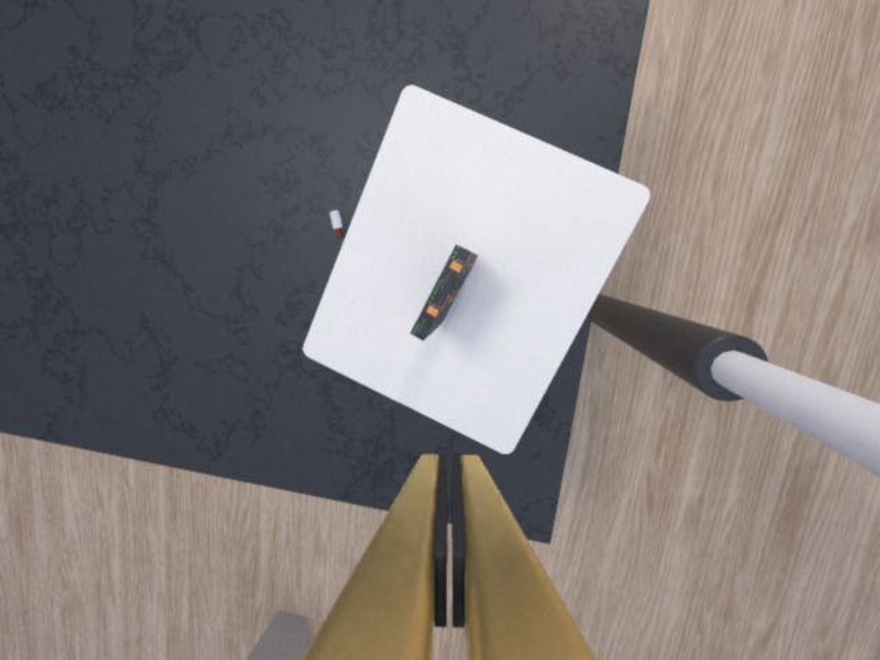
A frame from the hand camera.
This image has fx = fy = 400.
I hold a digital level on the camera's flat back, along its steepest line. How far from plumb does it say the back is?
77°.

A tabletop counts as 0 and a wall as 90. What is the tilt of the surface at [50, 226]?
0°.

